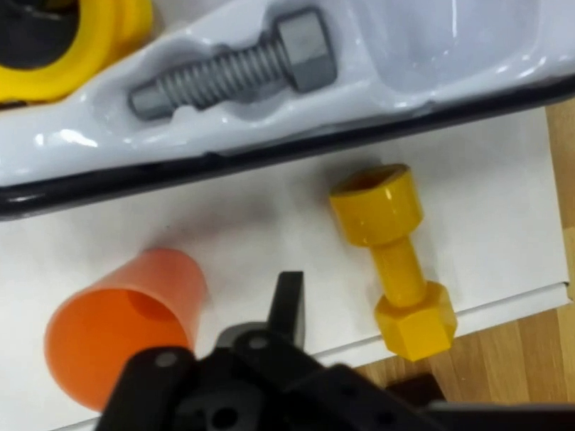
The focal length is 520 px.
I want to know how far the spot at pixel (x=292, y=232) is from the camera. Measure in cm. 19.9 cm
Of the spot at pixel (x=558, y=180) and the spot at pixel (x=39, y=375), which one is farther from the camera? The spot at pixel (x=558, y=180)
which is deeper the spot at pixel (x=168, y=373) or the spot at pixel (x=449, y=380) The spot at pixel (x=449, y=380)
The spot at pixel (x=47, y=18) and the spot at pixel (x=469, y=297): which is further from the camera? The spot at pixel (x=469, y=297)
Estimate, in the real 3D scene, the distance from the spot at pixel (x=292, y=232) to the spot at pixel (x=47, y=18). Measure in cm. 10.3 cm
